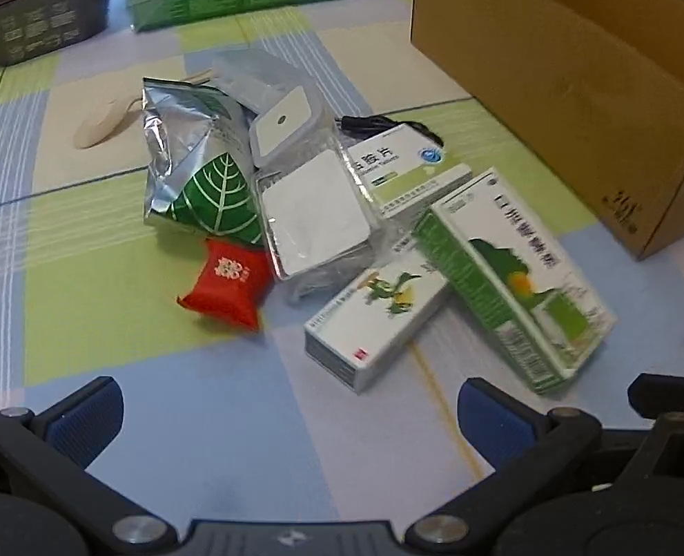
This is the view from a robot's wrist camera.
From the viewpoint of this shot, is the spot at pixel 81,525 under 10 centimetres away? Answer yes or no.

yes

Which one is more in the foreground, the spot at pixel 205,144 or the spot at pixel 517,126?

spot at pixel 205,144

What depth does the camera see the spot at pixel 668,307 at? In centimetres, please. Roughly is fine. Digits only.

30

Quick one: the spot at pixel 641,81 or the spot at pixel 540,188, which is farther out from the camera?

spot at pixel 540,188

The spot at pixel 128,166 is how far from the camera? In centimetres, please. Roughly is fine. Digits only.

36

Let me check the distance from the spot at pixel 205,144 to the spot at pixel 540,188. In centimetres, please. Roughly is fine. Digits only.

24

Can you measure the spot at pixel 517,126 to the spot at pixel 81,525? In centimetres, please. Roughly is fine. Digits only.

42

